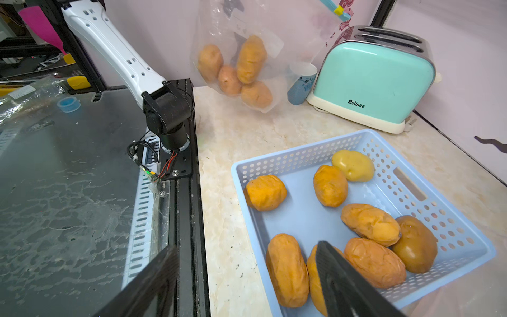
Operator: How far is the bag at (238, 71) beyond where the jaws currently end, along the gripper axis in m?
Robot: Along where the gripper points, the separation between its tips and the bag at (238, 71) is 0.40 m.
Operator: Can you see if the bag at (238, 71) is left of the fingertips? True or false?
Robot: True.
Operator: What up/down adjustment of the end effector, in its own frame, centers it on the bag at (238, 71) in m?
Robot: The up/down offset of the bag at (238, 71) from the tool axis, in the gripper's frame, is 0.06 m up.
